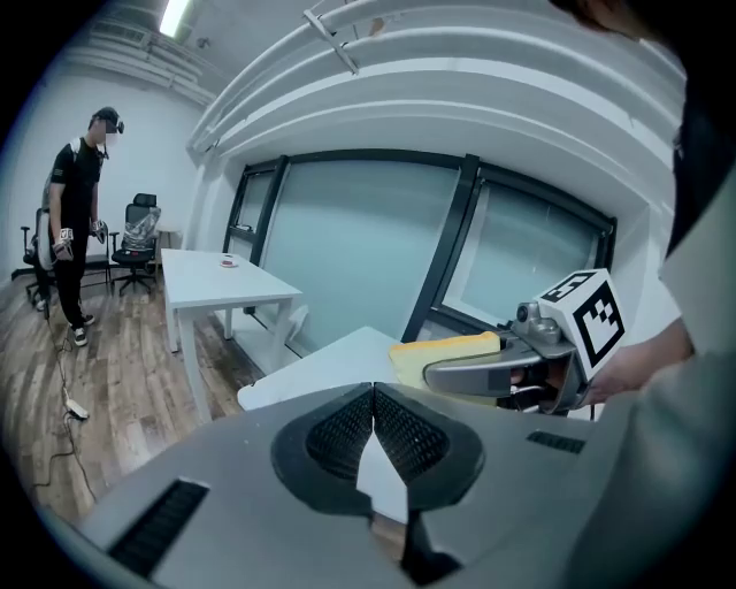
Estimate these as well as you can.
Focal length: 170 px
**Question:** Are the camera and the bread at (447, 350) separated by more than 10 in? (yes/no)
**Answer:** no

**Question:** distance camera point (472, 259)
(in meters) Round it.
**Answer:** 0.85 m

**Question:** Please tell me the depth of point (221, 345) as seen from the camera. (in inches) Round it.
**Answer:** 47 in

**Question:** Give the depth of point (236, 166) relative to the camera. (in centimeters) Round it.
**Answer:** 158 cm

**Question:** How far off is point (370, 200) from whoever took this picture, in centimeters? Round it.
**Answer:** 106 cm

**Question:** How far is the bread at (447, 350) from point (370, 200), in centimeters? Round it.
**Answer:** 113 cm

